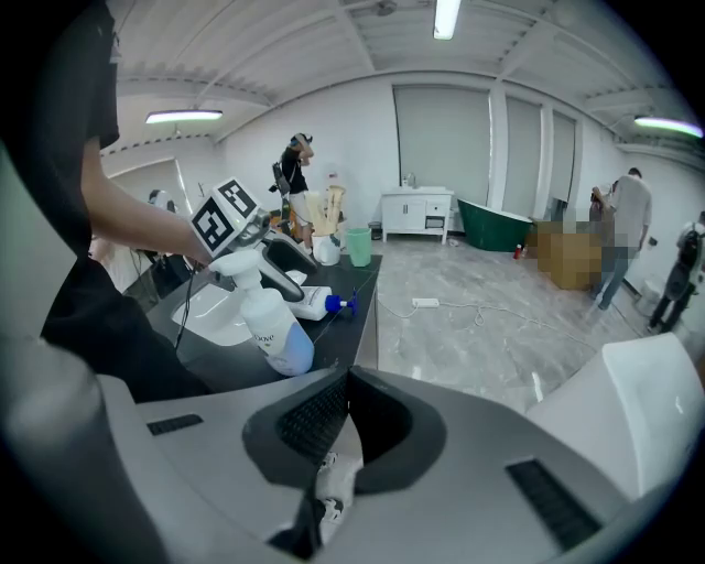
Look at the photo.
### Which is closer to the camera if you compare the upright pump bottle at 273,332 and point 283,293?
upright pump bottle at 273,332

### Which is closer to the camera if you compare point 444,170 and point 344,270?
point 344,270

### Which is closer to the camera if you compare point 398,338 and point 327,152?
point 398,338

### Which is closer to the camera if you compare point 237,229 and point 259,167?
point 237,229

